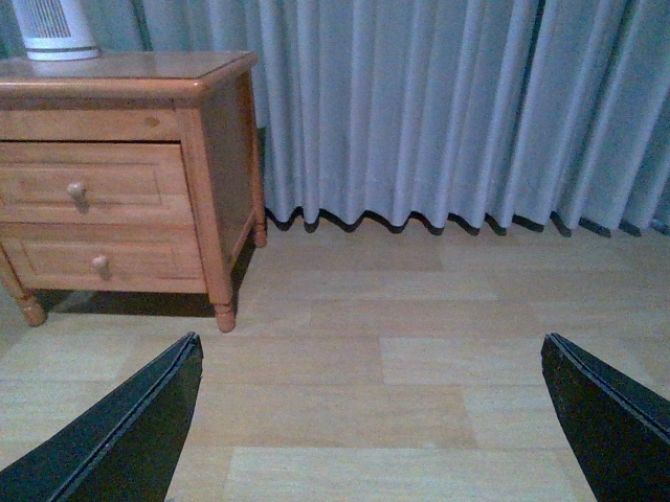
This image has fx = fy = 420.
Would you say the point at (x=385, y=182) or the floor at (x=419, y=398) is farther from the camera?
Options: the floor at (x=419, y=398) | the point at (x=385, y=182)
the point at (x=385, y=182)
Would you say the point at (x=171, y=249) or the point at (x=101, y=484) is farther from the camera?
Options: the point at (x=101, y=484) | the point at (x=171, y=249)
the point at (x=171, y=249)
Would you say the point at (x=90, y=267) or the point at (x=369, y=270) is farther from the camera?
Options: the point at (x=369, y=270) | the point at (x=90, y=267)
the point at (x=369, y=270)
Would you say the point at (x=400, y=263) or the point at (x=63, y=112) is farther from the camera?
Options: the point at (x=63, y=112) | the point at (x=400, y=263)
the point at (x=400, y=263)
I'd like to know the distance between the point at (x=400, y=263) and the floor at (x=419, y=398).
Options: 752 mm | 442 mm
442 mm
